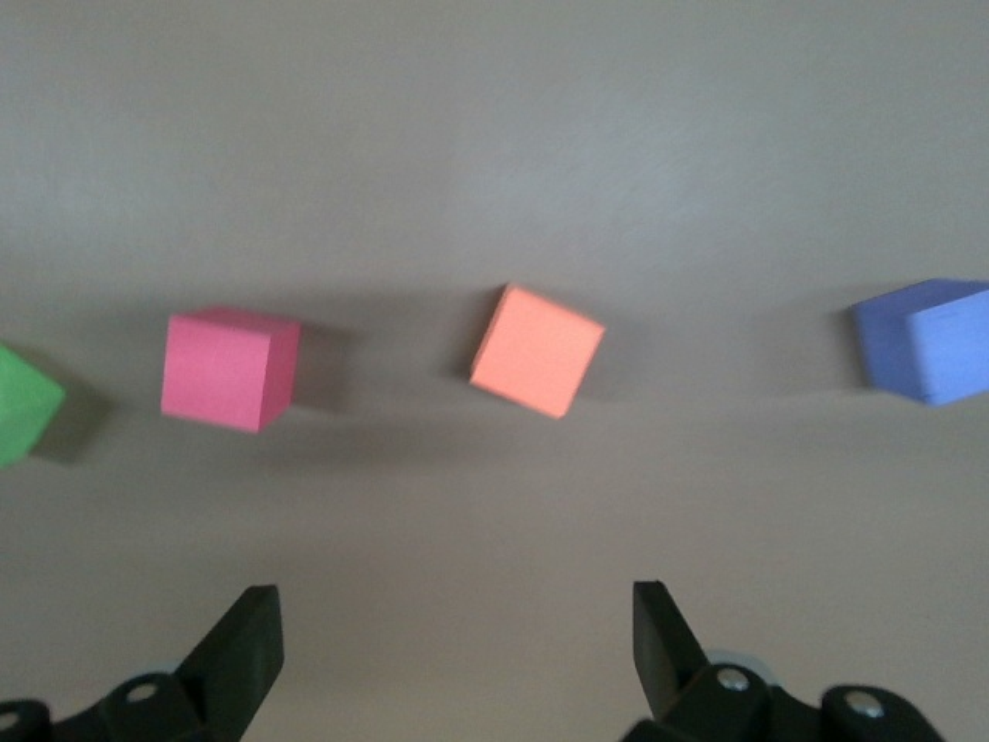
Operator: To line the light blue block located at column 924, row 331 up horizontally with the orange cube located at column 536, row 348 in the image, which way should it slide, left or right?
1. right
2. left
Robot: 2
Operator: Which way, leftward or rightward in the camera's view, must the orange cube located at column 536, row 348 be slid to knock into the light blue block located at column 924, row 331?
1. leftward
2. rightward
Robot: 2
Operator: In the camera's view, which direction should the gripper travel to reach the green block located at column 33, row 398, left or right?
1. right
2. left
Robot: 2
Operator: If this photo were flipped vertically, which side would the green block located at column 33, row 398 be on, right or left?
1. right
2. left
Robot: 2
